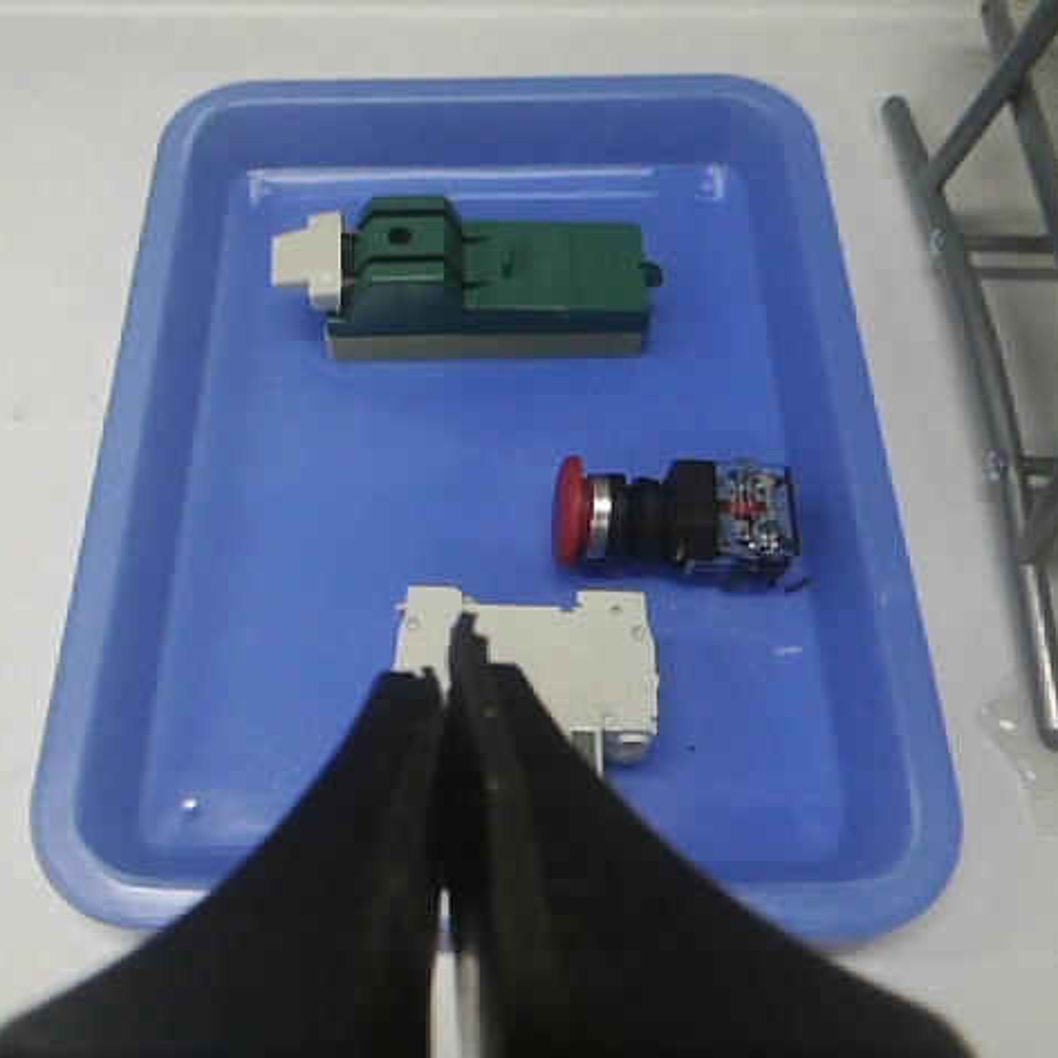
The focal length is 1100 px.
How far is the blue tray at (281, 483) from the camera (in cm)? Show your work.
Actual size ≈ 26.2 cm
Edges: (93, 495), (895, 508)
Size in the image = √((895 − 93)² + (508 − 495)²) = 802 px
Distance from the camera = focal length × actual size / size in the image = 1100 × 26.2 / 802 = 35.9 cm
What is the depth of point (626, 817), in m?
0.09
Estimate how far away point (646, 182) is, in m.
0.46
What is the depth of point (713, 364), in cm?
41.6
